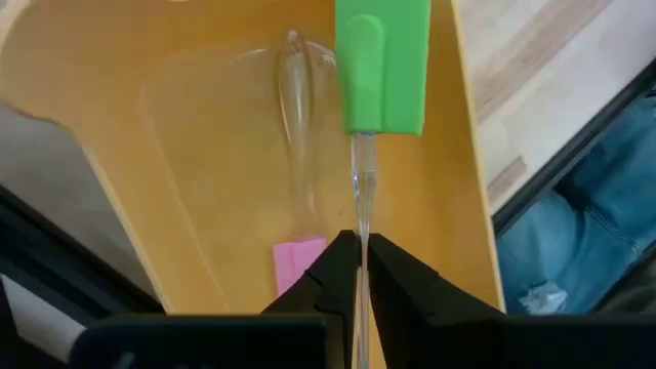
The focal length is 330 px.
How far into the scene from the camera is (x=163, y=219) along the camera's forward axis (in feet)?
0.59

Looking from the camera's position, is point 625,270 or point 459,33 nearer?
point 459,33

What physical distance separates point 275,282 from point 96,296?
10.7cm

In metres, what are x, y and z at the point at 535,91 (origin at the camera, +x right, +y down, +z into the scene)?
(0.169, -0.080, 0.272)

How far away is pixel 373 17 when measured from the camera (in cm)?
7.8

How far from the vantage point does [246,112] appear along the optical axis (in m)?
0.20

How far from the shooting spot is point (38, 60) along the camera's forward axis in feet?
0.35

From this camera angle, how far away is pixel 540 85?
272 mm

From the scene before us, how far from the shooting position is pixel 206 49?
0.18 meters

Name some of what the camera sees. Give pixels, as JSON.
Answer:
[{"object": "pink-headed clear spatula", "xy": [295, 260]}]

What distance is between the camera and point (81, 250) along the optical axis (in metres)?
0.19

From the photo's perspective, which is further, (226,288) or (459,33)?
(226,288)

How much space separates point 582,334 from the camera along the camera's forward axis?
0.115 feet

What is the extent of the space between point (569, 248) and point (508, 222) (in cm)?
42.6

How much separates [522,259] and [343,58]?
23.56 inches

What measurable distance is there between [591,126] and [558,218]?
1.212ft

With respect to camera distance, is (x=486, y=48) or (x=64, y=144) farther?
(x=486, y=48)

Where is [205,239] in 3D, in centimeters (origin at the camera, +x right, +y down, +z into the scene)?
(-8.0, 3.2, 21.1)
